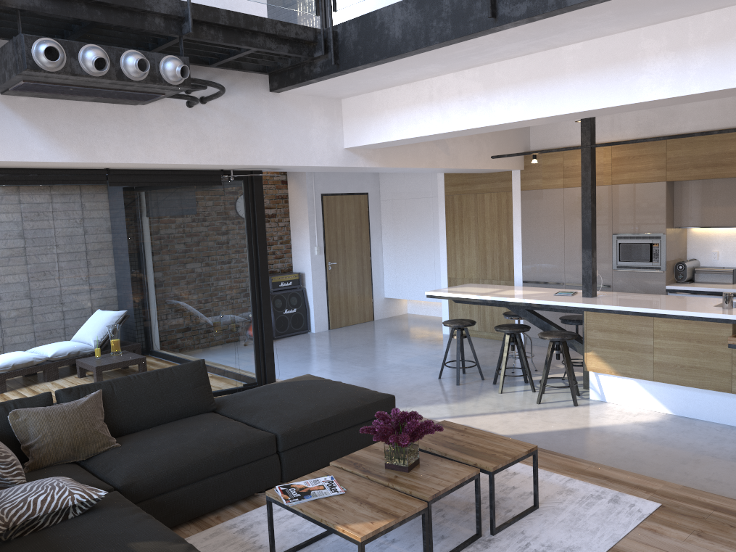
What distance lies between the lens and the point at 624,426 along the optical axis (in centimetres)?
520

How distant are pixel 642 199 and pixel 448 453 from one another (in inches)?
192

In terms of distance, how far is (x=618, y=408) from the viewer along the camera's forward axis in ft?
18.6

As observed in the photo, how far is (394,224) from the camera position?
10582 mm

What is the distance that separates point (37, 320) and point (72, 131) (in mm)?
1767

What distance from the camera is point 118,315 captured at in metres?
5.54

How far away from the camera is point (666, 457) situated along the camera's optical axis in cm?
453

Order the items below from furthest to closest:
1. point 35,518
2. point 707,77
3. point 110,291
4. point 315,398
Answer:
point 110,291 → point 315,398 → point 707,77 → point 35,518

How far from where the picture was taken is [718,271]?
6.93m

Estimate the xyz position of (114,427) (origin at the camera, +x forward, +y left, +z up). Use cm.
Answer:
(380, 150, -90)

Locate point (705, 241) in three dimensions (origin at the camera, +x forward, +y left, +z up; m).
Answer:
(7.21, -3.79, 0.38)

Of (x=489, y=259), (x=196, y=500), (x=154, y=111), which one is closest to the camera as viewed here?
(x=196, y=500)

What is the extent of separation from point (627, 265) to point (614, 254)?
0.20m

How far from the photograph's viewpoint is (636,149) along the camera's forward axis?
7.08m

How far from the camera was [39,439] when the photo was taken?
3373mm

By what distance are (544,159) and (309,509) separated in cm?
616

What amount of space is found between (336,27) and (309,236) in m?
5.20

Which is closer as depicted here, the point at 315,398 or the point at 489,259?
the point at 315,398

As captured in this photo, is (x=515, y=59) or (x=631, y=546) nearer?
(x=631, y=546)

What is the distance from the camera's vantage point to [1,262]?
512 cm

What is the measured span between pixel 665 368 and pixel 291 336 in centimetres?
567

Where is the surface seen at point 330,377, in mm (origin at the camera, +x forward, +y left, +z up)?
(7183, 422, -1137)
